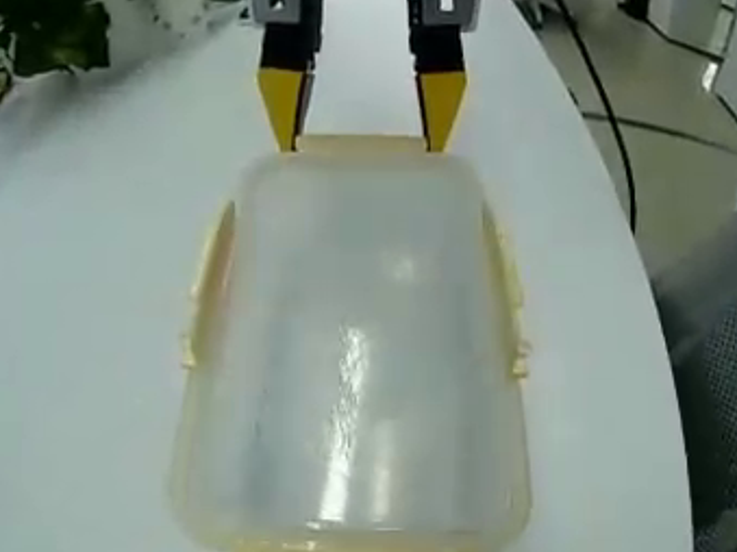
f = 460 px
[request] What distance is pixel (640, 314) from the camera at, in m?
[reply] Around 0.246 m
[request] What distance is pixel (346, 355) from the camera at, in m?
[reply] Around 0.194 m
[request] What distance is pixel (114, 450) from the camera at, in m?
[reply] Around 0.215 m
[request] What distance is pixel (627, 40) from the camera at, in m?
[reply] Around 2.451 m
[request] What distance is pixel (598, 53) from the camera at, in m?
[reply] Around 2.268 m
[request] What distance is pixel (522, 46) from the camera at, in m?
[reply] Around 0.478 m
